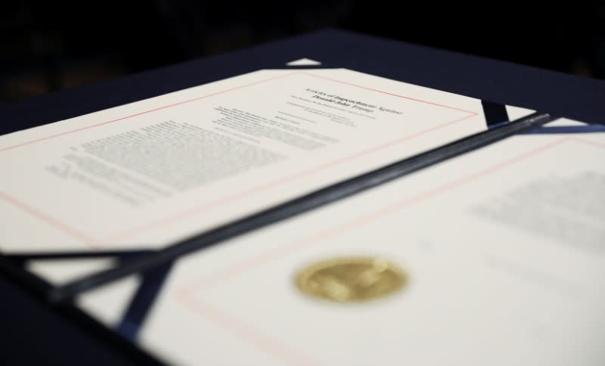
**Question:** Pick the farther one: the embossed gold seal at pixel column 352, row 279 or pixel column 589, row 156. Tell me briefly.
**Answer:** Probably pixel column 589, row 156.

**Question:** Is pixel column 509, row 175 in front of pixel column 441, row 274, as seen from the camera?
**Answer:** No.

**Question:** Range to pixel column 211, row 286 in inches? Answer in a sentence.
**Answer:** I'd estimate 22.4 inches.

